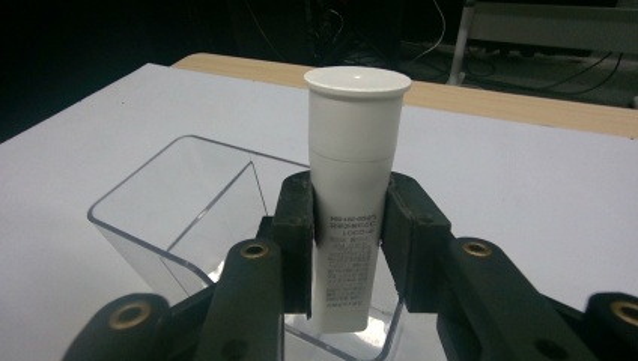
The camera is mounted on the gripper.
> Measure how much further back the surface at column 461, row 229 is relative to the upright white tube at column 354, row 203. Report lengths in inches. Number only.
5.7
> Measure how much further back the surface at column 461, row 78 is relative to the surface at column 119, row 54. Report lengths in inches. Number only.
20.0
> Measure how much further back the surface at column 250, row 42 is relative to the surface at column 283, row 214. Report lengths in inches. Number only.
53.8
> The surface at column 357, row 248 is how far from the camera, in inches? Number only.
3.7
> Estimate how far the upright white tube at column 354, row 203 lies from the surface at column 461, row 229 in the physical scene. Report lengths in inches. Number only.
6.8
